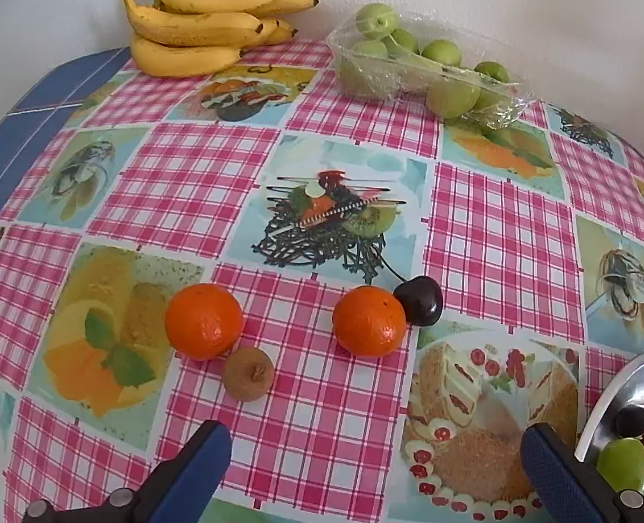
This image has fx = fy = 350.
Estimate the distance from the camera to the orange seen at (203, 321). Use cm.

15.5 centimetres

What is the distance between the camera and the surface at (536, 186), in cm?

24.3 centimetres

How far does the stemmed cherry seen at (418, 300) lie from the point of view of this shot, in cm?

17.4 centimetres

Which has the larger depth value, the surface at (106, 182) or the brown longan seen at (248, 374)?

the surface at (106, 182)

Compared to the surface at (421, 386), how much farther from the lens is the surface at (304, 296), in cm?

2.6 centimetres

